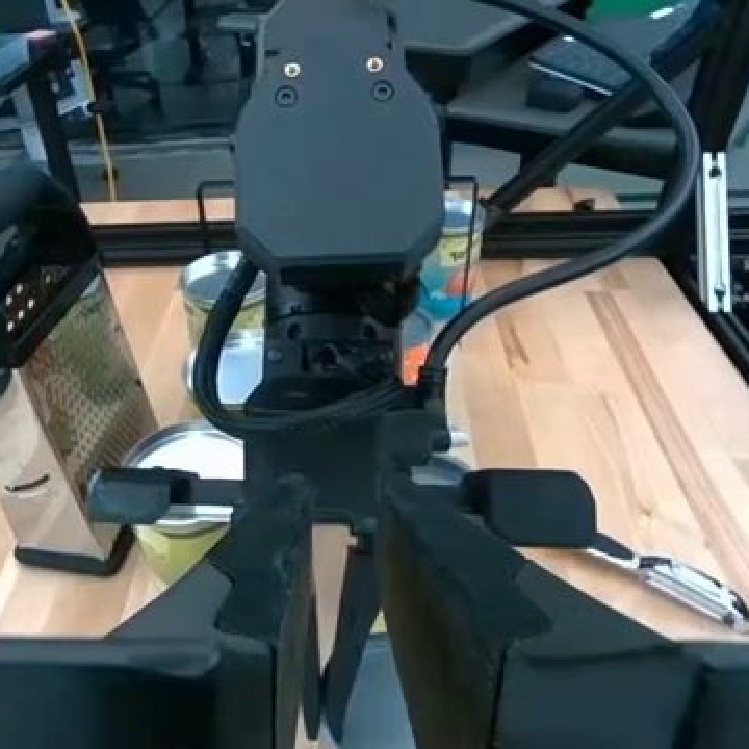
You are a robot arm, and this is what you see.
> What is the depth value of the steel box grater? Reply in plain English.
About 0.357 m from the camera.
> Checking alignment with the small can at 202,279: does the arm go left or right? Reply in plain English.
Left, no doubt.
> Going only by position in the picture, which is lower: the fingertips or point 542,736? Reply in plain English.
Point 542,736 is lower in the picture.
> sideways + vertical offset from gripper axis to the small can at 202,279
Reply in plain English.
The gripper should go 0.062 m left and 0.037 m down.
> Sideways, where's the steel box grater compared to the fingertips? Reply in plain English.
From here, 0.148 m left.
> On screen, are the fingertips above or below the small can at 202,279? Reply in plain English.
The fingertips appear below the small can at 202,279 in the camera image.
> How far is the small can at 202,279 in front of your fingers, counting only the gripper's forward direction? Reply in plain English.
It's 0.363 m.
